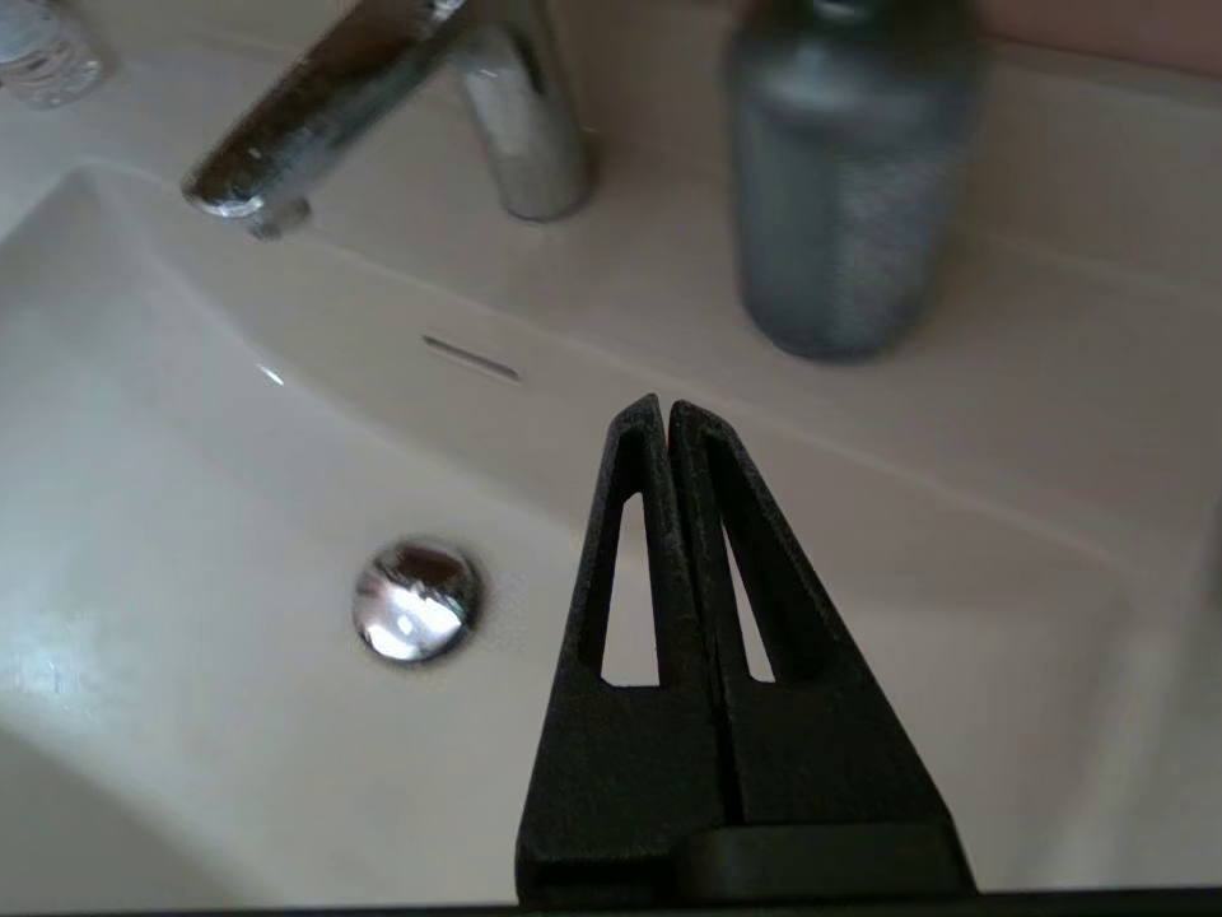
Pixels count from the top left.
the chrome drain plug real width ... 6.7 cm
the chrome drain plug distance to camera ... 42.4 cm
